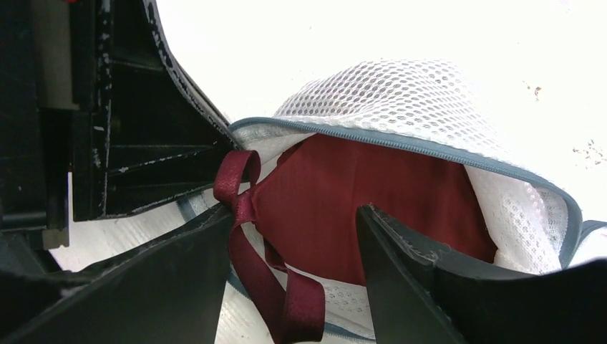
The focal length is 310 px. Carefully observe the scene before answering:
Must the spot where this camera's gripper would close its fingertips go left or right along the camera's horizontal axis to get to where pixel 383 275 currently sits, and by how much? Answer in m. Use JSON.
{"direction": "right", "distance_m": 0.031}

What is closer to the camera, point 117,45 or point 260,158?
point 117,45

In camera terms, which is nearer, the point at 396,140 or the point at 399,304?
the point at 399,304

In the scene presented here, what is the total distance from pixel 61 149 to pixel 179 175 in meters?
0.051

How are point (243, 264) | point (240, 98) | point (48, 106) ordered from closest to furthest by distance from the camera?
point (48, 106), point (243, 264), point (240, 98)

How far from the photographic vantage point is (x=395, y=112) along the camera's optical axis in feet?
0.411

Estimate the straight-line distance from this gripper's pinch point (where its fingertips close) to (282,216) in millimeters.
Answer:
9

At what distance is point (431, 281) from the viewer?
0.068m

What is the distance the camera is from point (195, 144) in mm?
138

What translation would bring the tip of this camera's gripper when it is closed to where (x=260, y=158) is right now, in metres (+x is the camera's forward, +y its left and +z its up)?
(0.015, 0.018, 0.025)

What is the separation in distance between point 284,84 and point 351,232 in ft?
0.411

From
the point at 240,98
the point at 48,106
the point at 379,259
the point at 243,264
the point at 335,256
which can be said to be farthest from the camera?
the point at 240,98

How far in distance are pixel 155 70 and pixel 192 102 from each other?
20 millimetres

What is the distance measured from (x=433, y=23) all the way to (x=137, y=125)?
0.247 m

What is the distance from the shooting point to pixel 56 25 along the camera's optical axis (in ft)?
0.244

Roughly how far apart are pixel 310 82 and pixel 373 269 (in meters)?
0.158

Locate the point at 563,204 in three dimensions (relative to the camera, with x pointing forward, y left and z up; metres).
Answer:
(0.140, -0.120, -0.015)

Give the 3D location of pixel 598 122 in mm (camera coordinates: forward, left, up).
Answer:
(253, -244, 41)

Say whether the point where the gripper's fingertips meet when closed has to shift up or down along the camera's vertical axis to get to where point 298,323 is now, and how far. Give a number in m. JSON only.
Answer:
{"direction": "down", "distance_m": 0.043}

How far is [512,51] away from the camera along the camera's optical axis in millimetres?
259

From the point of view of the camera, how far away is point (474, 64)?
25.3 cm

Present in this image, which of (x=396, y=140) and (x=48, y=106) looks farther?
(x=396, y=140)

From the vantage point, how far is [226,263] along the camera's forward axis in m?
0.136

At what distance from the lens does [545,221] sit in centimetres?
14.2

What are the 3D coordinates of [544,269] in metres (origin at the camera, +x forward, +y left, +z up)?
(0.137, -0.108, -0.044)

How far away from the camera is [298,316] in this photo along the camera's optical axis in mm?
126

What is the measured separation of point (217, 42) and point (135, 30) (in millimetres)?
156
